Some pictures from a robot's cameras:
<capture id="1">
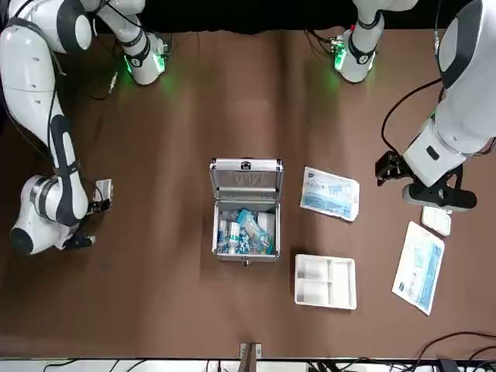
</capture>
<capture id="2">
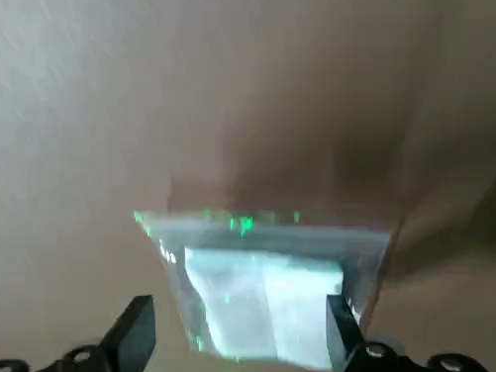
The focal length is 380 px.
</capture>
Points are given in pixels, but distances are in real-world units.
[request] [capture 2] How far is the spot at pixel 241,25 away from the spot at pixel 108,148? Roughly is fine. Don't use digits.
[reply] Seven centimetres.
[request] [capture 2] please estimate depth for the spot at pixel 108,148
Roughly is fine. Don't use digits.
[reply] Thirteen centimetres.
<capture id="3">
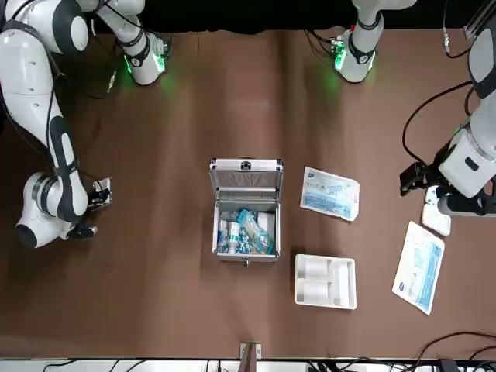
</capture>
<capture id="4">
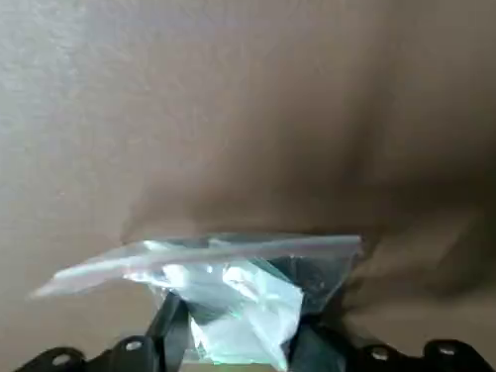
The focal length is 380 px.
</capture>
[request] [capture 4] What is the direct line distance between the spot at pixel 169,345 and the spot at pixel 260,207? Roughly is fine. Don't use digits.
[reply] Five centimetres.
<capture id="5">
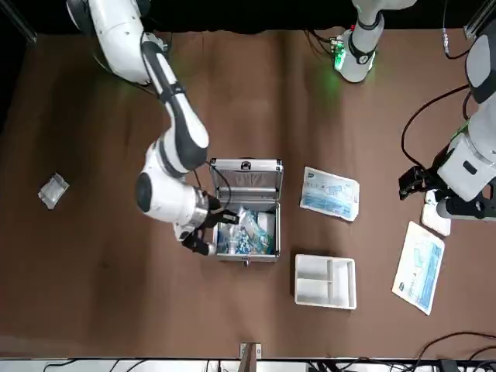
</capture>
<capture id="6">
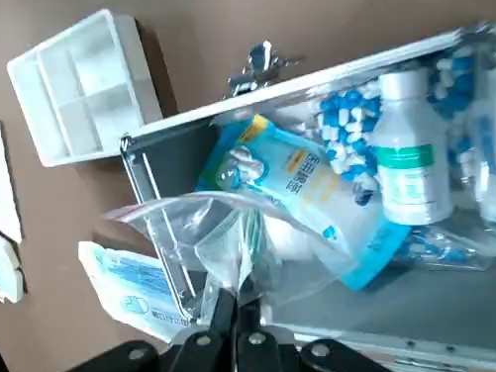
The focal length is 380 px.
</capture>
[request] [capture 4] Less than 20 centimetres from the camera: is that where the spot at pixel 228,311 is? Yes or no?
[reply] Yes.
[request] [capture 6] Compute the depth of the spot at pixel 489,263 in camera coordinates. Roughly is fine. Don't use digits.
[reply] Twenty-six centimetres.
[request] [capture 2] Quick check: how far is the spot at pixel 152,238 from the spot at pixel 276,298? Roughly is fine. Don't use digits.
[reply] Six centimetres.
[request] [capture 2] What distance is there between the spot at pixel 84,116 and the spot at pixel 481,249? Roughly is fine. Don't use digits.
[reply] Fifteen centimetres.
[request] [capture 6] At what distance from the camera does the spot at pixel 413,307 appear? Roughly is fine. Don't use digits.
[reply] Twenty-four centimetres.
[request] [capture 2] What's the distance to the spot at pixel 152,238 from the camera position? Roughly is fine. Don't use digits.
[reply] Sixteen centimetres.
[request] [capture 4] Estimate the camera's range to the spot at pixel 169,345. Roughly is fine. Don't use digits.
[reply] Twelve centimetres.
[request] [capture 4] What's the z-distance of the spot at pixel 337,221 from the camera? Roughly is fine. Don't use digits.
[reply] Eleven centimetres.
